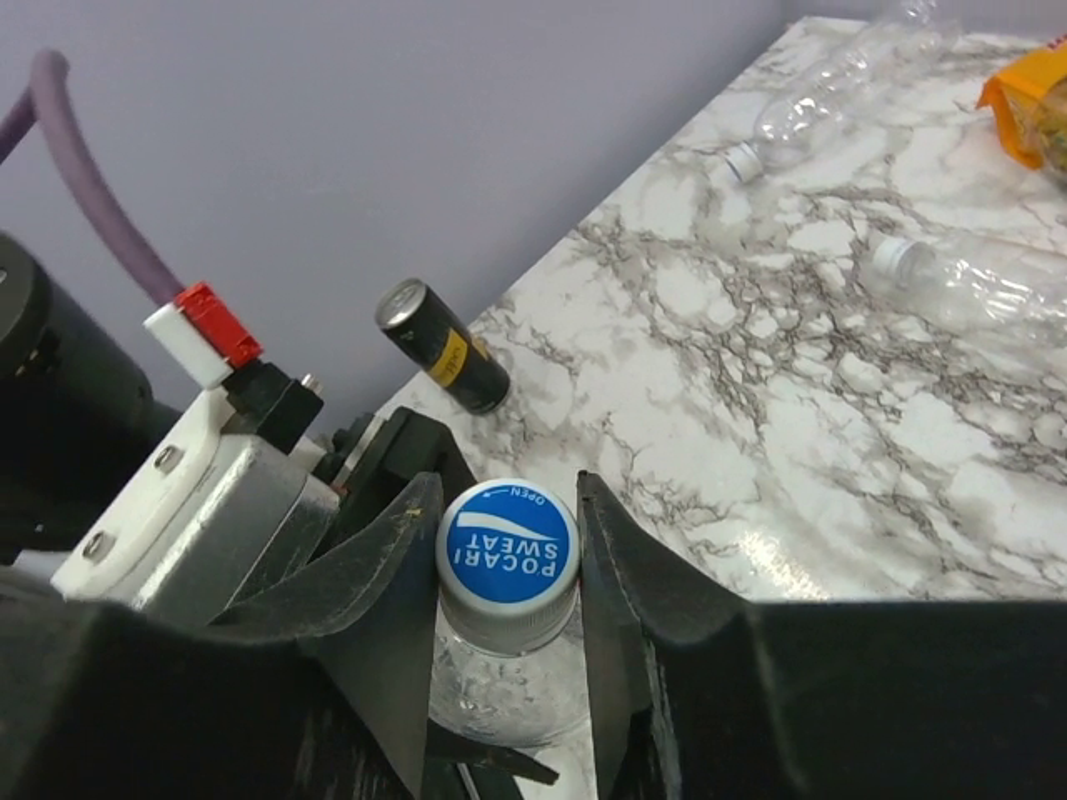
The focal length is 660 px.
Question: Were both items moved onto the same ray from the camera without changing their distances, which would be the occluded one, the bottle seen at <812, 109> or the white cap seen at <509, 549>?
Answer: The bottle.

Question: If a loop walks image rows from top to bottom, which of the bottle seen at <812, 109> or the white cap seen at <509, 549> does it hit last?
Answer: The white cap.

Question: Viewed from the camera, which direction does the white cap seen at <509, 549> move if it trades places with the bottle seen at <812, 109>: right or left?
Answer: Right.

Question: If a person described the white cap seen at <509, 549> as being to the left of the bottle seen at <812, 109> here, did they make an error?
Answer: No.

